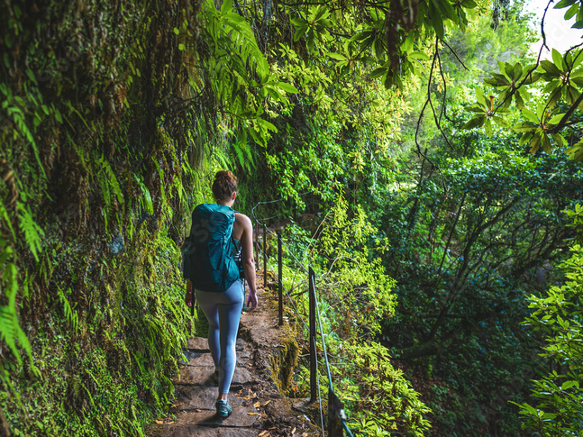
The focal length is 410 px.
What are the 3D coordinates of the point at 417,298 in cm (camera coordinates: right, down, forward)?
(336, 217, 1101)

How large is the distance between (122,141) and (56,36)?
30.2 inches

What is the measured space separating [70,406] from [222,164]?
303 centimetres

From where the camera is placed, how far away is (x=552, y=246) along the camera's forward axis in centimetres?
985

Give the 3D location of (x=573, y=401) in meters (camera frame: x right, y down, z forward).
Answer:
(2.87, 1.88, 4.20)

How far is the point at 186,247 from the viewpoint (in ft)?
10.4

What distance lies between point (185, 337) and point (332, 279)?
13.7ft

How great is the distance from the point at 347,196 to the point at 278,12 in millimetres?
6309

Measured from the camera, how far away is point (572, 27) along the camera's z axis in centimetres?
224

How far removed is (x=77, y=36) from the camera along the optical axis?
198cm

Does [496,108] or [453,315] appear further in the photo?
[453,315]

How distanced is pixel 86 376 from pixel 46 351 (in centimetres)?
41

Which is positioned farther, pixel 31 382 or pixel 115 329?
pixel 115 329

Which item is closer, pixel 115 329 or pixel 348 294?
pixel 115 329

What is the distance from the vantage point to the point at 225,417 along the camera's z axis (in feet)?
11.0

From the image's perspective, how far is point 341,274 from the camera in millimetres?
7655

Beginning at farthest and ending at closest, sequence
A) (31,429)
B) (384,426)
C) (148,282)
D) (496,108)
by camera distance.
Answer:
1. (384,426)
2. (148,282)
3. (496,108)
4. (31,429)

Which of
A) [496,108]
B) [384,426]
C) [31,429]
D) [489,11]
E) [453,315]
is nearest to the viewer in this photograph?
[31,429]

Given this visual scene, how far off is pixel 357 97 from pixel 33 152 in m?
7.10

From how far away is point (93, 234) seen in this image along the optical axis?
7.78 ft

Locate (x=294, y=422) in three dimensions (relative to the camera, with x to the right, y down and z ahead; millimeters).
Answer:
(18, 1728, 3365)

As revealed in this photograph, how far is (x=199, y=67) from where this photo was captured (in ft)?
10.0

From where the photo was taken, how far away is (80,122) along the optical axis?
218cm
